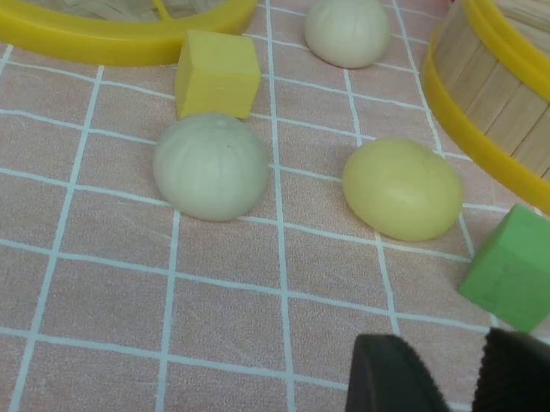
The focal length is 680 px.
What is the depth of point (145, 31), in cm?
36.9
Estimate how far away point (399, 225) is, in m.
0.32
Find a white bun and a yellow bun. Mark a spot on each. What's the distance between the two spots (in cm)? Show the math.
White bun: at (211, 166), depth ≈ 29.2 cm
Yellow bun: at (402, 189), depth ≈ 31.3 cm
Offset across the image ≈ 8.9 cm
Depth offset = 31.3 − 29.2 = 2.1 cm
Distance = √(offset across the image² + depth offset²) = √(8.9² + 2.1²) = 9.1 cm
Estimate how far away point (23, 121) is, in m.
0.33
